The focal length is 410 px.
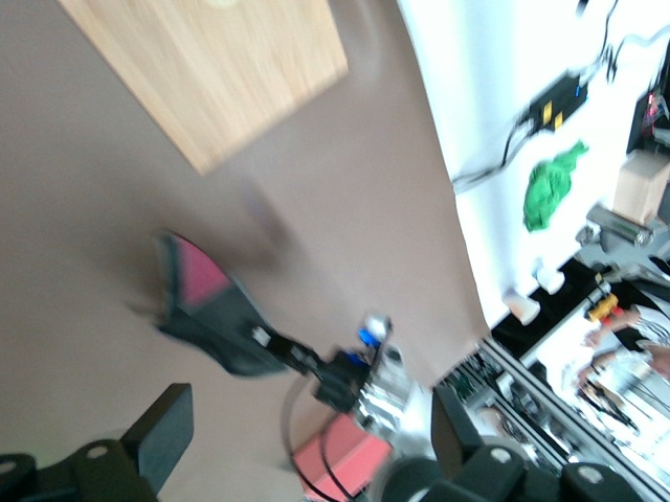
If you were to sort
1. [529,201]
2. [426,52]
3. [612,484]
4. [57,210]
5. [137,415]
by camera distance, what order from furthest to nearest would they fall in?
1. [529,201]
2. [137,415]
3. [426,52]
4. [57,210]
5. [612,484]

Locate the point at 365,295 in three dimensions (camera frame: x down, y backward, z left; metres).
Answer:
(0.084, -0.858, -0.058)

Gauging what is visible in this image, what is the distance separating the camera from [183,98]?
0.447 m

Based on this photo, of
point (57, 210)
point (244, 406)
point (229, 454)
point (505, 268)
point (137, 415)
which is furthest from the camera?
point (505, 268)

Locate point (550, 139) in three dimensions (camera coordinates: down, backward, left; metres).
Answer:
(-0.263, -0.915, -0.481)

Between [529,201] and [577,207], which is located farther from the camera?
[577,207]

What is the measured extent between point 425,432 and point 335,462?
2.090 feet

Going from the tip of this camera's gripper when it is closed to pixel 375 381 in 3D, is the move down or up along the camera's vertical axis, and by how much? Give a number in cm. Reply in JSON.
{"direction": "down", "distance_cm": 8.2}

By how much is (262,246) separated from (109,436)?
0.418 meters

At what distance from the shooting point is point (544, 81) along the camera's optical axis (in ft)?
2.587

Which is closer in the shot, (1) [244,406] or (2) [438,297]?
(1) [244,406]

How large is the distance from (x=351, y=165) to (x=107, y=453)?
0.576 metres

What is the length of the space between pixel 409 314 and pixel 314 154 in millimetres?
552

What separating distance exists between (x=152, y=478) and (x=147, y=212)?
1.453ft

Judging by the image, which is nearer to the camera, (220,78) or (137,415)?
(220,78)

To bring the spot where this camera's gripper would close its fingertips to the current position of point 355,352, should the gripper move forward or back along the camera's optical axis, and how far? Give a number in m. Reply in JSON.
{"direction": "forward", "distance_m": 0.336}

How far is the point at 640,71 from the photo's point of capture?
961mm

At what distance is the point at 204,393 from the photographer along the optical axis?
74.8 cm

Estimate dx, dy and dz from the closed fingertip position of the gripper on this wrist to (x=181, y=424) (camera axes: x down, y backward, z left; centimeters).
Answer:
(-0.3, 2.2, 4.5)

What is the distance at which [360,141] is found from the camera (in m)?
0.626

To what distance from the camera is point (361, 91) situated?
22.70 inches

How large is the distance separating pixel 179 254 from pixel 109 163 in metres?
0.133

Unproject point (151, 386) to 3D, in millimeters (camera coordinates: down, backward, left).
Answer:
(217, -667, 309)

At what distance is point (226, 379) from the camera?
2.488 feet

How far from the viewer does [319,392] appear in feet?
1.601

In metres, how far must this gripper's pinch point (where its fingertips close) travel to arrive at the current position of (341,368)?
0.323

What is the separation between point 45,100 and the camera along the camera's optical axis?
1.278 ft
